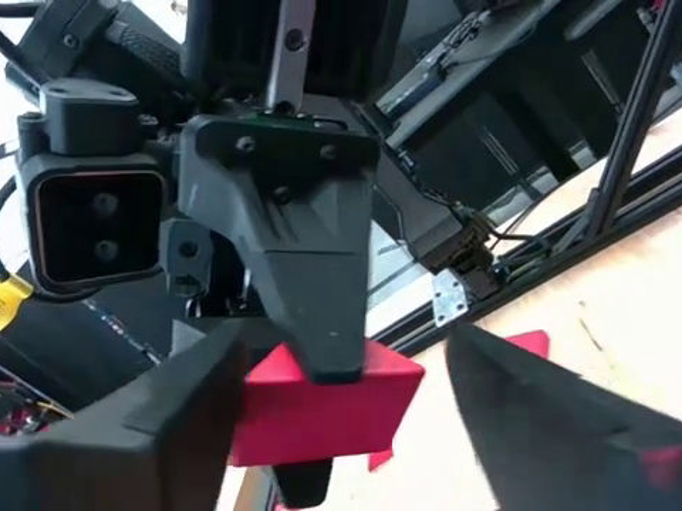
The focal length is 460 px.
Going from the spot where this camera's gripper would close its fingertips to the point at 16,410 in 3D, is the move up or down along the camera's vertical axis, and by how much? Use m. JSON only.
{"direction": "down", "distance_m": 0.811}

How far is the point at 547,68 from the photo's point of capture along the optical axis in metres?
1.026

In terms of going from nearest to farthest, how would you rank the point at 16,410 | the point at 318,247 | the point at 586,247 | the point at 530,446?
the point at 530,446
the point at 318,247
the point at 586,247
the point at 16,410

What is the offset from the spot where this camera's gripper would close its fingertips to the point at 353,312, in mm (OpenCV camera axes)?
(1, -7, -6)

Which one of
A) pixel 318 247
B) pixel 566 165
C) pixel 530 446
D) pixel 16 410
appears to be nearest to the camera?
pixel 530 446

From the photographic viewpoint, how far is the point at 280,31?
143 millimetres

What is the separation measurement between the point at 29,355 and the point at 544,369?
3.979 metres

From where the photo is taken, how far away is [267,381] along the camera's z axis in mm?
94

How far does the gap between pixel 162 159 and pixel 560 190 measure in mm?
648

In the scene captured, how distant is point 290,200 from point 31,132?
9.8cm

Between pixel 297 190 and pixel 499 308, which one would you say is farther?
pixel 499 308

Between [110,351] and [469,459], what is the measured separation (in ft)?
11.106

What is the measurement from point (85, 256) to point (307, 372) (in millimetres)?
113

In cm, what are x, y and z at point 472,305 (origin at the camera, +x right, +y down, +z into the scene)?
(16.9, 6.6, 61.1)

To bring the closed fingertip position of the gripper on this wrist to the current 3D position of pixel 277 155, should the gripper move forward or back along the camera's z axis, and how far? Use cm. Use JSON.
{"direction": "forward", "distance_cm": 2.6}

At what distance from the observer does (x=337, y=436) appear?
106 millimetres

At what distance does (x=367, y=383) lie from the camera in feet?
0.331

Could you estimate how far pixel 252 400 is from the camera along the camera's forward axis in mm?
95

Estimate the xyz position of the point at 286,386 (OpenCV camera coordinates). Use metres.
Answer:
(-0.012, 0.027, 0.095)

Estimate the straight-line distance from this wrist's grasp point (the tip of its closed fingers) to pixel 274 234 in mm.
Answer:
32

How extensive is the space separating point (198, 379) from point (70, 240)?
0.381ft

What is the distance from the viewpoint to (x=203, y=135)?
0.131 m

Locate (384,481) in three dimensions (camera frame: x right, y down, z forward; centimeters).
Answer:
(4.8, 25.5, 51.8)

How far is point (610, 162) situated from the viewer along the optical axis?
51.3 cm

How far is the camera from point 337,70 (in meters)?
0.156

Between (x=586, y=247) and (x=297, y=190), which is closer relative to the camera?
(x=297, y=190)

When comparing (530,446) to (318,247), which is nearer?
(530,446)
